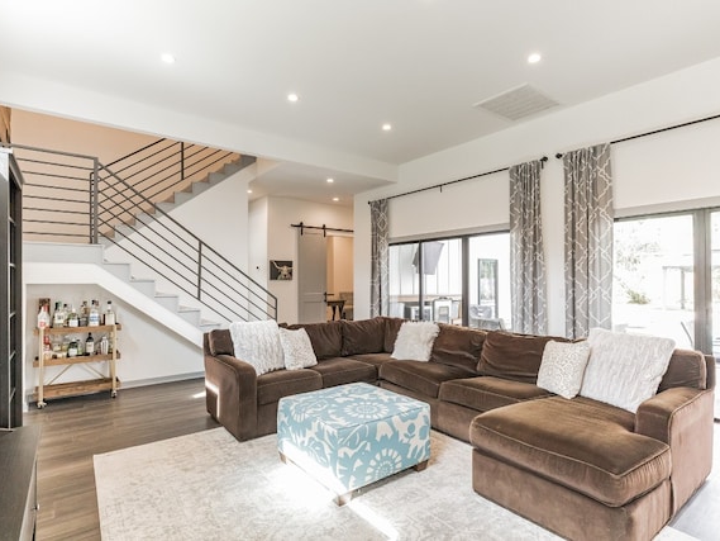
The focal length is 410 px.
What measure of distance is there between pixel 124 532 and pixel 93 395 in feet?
10.2

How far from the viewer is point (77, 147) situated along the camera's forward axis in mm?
5741

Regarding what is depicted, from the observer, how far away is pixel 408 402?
2933 mm

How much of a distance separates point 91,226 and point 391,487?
4.00m

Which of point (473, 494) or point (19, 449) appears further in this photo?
point (473, 494)

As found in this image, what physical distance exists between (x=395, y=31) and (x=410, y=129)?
2101mm

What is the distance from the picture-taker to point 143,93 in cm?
411

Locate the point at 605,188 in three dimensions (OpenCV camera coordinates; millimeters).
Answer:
(2531, -849, 4212)

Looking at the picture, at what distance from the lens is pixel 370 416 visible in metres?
2.67

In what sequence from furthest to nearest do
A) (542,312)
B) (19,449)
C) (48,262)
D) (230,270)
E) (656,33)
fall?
(230,270) > (542,312) > (48,262) > (656,33) > (19,449)

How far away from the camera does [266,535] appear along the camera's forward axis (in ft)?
6.98

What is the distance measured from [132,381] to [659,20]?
21.0 feet

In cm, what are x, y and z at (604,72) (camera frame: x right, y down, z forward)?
(224, -182, 375)

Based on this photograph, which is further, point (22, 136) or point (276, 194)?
point (276, 194)

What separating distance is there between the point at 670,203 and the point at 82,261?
229 inches

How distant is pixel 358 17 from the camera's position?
295 cm

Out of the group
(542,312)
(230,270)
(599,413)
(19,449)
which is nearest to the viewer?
(19,449)

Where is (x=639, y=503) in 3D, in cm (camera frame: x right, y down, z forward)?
(134, 111, 196)

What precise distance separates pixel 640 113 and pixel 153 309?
545 centimetres

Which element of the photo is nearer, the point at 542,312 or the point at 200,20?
the point at 200,20

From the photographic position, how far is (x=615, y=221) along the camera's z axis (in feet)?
14.0

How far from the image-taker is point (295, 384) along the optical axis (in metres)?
3.68

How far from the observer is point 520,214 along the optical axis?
16.2 feet
